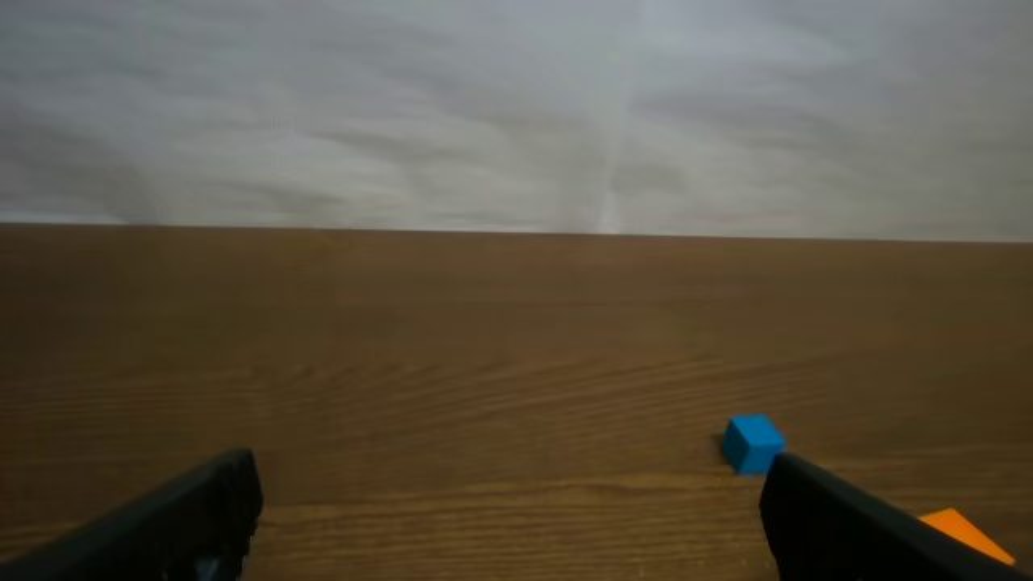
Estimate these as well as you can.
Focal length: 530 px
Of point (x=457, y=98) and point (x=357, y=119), point (x=457, y=98) is higher.
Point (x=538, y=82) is 7.0 inches above the table.
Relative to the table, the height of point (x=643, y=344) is 0.0 inches.
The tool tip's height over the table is 7.0 inches.
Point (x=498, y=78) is 7.1 inches above the table.
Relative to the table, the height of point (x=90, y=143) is 3.6 inches.
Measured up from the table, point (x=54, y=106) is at 4.9 inches.
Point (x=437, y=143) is 4.2 inches above the table.
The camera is 10.1 inches above the table.
